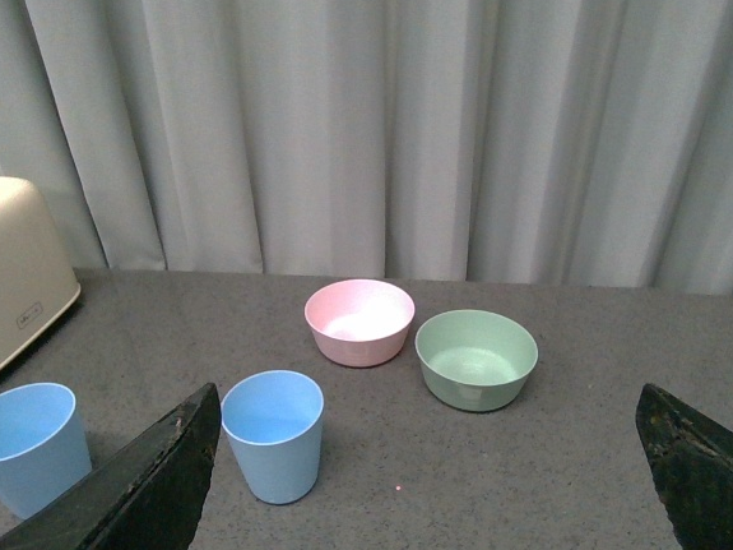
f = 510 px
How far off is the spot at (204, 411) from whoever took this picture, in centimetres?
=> 9.1cm.
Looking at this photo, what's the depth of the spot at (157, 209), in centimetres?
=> 69.8cm.
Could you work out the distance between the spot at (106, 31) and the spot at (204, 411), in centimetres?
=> 62.7cm.
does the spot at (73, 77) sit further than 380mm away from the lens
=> Yes.
